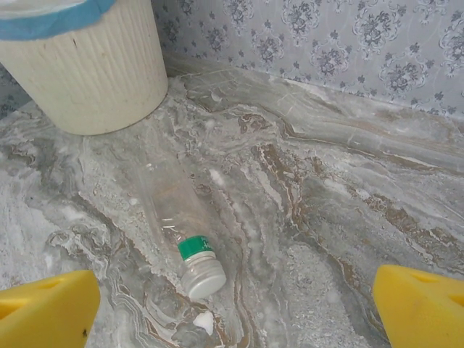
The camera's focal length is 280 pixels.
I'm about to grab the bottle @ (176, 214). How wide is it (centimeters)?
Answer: About 6.8 cm, judging by the image.
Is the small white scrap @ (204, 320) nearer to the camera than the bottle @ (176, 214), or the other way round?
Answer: That would be the small white scrap.
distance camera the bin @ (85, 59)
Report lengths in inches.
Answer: The camera is 14.3 in from the bin @ (85, 59).
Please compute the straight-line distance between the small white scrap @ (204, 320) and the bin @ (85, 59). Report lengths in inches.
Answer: About 13.6 in apart.
